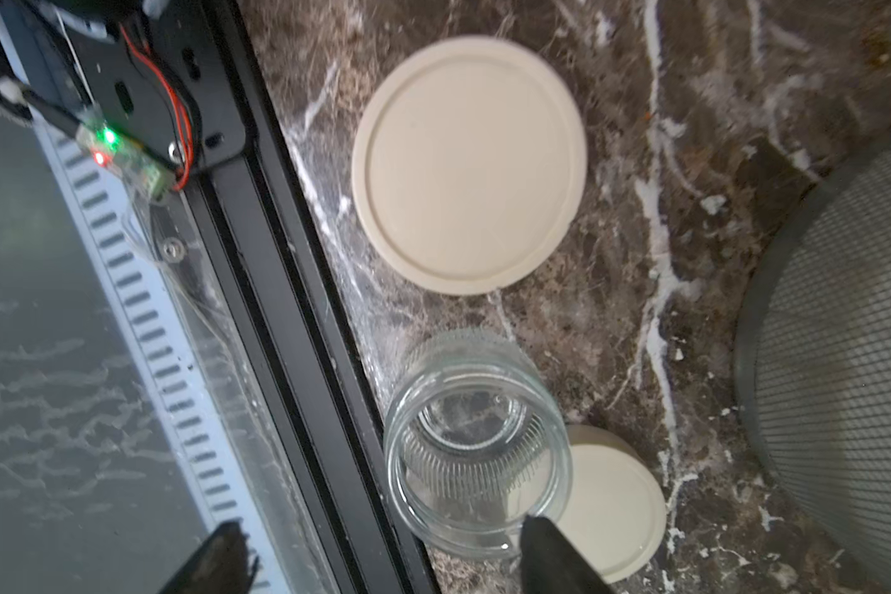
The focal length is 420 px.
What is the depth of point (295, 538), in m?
0.262
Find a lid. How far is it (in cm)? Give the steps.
Location: (471, 142)
Edge pixels: (357, 133), (580, 197)
Apparent span = √((580 - 357)² + (197 - 133)²) = 232 px
Real span ≈ 7.7 cm
Depth = focal length · real span / apparent span = 420 · 7.7 / 232 = 13.9 cm
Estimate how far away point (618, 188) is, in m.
0.207
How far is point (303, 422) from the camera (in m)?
0.256
